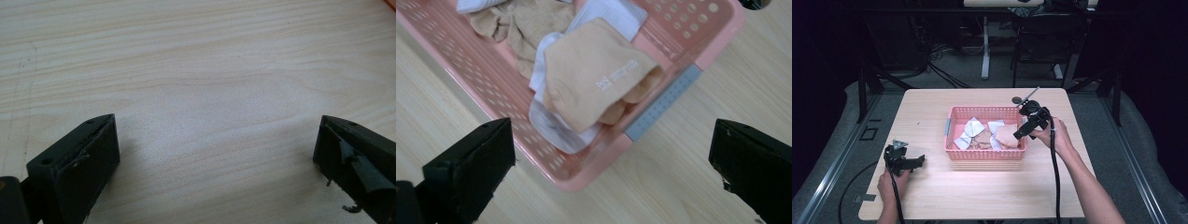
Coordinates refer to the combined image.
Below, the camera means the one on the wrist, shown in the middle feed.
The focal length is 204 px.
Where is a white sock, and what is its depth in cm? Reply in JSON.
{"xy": [550, 126], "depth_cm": 22.4}
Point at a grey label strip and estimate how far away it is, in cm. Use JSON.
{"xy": [661, 109], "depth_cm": 15.7}
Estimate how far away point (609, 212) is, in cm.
22.6
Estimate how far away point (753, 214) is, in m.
0.23
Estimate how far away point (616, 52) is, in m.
0.20
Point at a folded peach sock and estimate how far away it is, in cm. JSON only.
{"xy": [592, 84], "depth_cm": 19.9}
